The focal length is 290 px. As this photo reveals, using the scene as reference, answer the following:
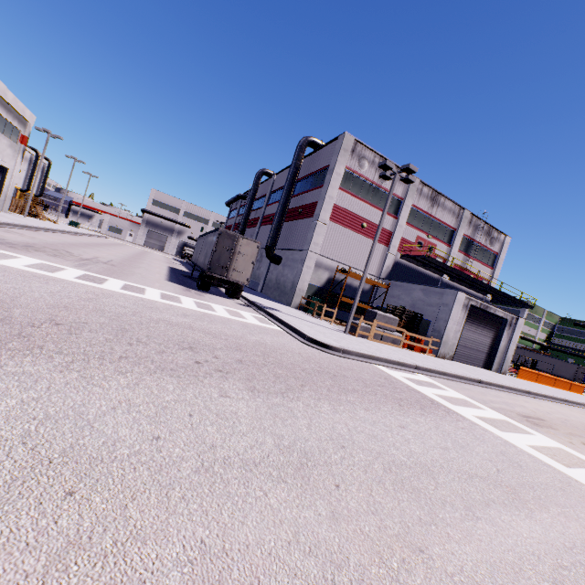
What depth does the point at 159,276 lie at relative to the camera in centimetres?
1881

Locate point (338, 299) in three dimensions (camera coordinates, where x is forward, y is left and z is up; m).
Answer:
(23.81, -3.76, -0.56)

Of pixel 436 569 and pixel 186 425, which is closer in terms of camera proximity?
pixel 436 569

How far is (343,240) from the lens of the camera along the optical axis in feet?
83.4

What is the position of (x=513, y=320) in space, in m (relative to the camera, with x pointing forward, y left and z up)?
(23.80, -17.96, -2.27)

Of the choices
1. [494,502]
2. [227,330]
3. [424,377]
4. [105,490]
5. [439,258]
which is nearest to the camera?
[105,490]

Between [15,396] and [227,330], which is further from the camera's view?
[227,330]

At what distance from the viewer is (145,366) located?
192 inches

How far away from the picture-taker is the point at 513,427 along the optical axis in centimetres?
860

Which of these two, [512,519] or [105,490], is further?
[512,519]

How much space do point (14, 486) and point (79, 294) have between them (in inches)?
283

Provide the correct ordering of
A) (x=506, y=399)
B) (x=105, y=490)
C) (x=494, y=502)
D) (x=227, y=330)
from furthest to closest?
(x=506, y=399), (x=227, y=330), (x=494, y=502), (x=105, y=490)

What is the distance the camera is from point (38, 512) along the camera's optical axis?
2.01 m

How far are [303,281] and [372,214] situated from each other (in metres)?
9.00

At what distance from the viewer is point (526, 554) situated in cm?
317

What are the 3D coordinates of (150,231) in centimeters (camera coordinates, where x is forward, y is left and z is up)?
(7781, 3781, 1617)

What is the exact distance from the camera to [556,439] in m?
8.81

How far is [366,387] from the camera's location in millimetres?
7934

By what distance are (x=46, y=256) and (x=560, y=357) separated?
300 feet

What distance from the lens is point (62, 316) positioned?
5949mm

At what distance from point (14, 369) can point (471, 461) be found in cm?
708

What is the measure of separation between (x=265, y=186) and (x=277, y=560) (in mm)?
43062

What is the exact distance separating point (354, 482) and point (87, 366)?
3974mm
